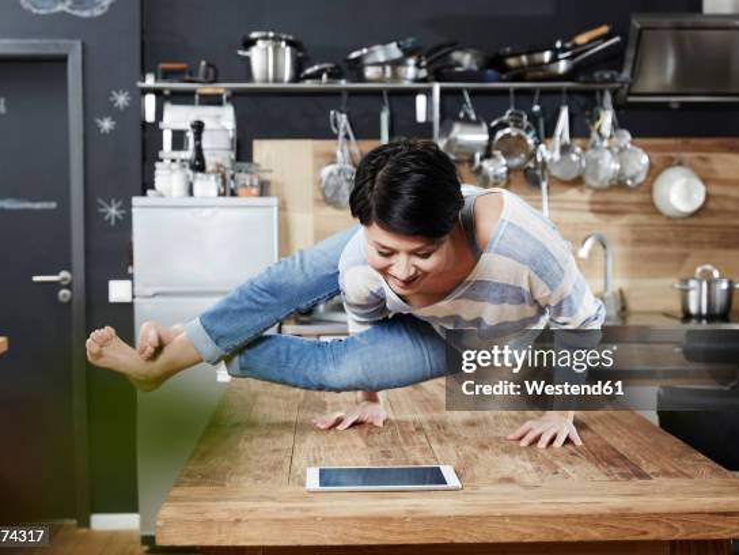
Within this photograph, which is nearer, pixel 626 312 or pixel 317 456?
pixel 317 456

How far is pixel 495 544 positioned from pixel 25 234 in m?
3.11

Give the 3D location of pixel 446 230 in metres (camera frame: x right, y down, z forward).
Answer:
(0.12, -0.08, 1.46)

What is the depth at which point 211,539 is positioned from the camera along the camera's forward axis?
1274 millimetres

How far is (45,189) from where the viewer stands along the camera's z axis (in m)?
3.95

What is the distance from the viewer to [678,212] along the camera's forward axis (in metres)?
3.96

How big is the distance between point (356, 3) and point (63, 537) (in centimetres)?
258

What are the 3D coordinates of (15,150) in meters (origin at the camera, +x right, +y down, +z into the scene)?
(-1.54, -0.55, 3.95)

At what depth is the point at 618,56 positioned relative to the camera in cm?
399

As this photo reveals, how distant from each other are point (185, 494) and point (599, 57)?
10.5 feet

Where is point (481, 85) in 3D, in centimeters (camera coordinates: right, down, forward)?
(46, -78, 368)

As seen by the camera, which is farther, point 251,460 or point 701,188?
point 701,188

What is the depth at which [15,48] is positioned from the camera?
147 inches

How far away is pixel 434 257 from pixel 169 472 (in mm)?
2433

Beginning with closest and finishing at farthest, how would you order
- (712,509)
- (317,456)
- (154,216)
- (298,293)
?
(712,509) < (317,456) < (298,293) < (154,216)

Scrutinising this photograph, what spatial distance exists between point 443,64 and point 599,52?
75 centimetres

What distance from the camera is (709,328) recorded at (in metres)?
3.55

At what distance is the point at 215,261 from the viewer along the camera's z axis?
3458mm

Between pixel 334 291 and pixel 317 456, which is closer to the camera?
pixel 317 456

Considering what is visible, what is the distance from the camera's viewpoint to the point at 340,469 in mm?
1459

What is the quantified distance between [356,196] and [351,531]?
520 mm

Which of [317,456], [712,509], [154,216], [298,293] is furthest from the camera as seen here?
[154,216]

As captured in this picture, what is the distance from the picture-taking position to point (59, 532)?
3844 millimetres
